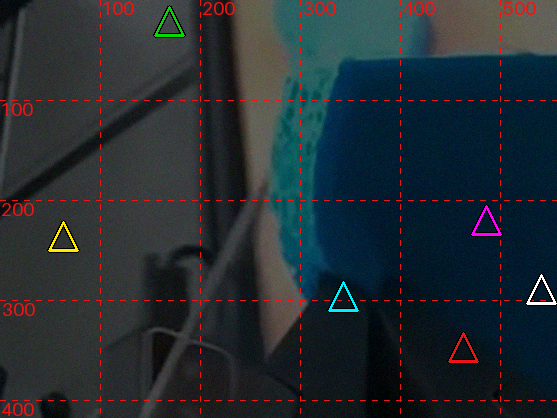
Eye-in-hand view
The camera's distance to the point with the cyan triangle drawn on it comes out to 0.10 metres.
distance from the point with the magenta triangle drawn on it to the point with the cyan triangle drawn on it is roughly 0.03 metres
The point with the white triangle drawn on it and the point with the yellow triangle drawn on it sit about 2.08 metres from each other.
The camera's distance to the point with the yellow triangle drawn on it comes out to 2.10 metres.
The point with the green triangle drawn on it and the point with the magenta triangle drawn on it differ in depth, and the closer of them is the point with the magenta triangle drawn on it.
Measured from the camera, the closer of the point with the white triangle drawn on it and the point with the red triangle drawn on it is the point with the red triangle drawn on it.
